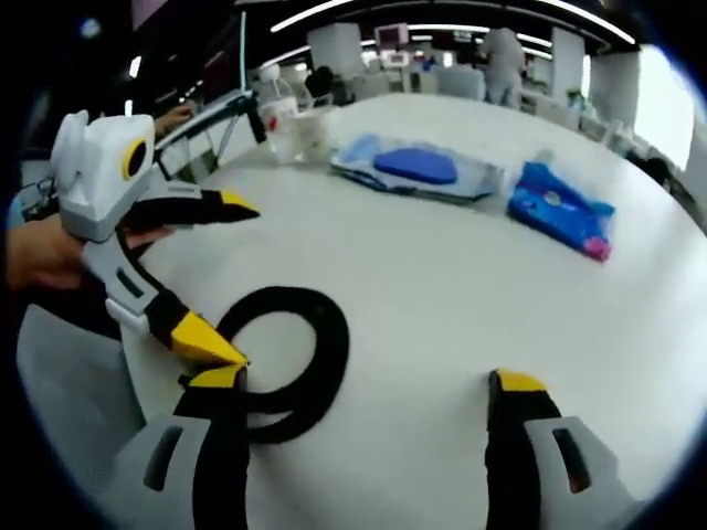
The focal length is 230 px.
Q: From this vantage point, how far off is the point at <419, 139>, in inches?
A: It's 14.0 inches away.
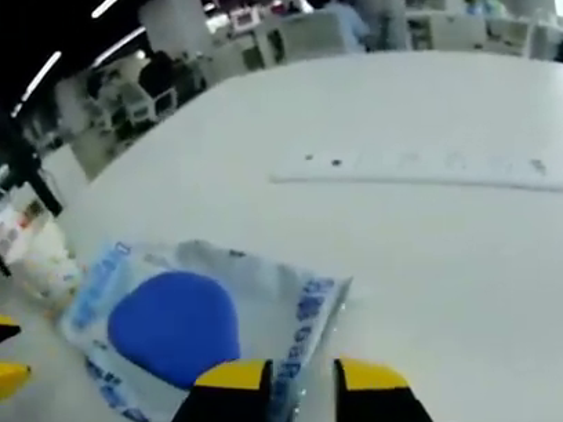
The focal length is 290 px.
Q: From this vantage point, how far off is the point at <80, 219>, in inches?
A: It's 15.0 inches away.
